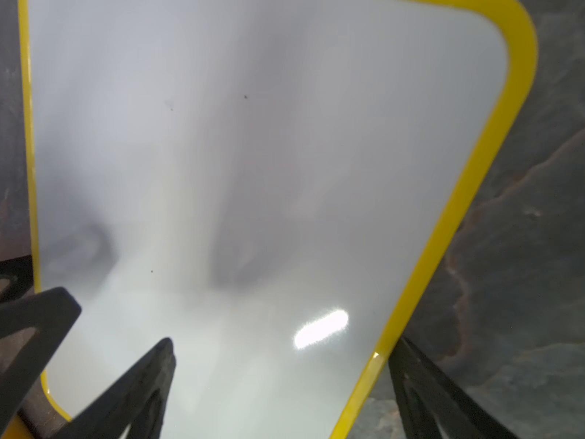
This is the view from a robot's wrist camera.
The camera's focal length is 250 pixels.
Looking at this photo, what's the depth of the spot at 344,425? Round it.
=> 11 cm
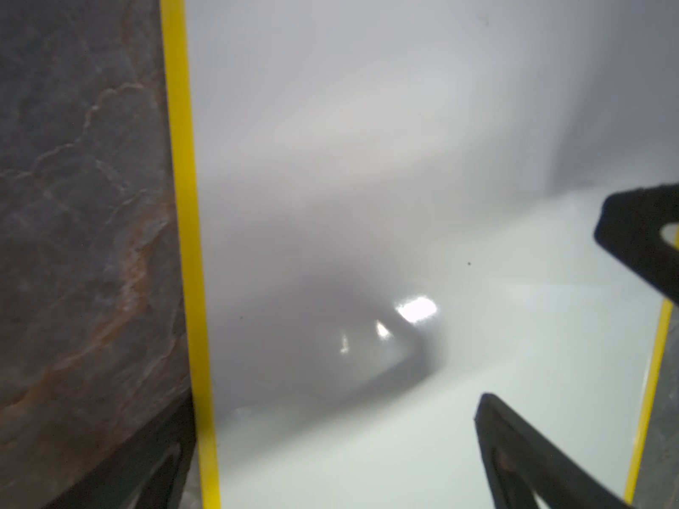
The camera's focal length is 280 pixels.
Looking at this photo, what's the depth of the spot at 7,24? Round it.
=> 7 cm
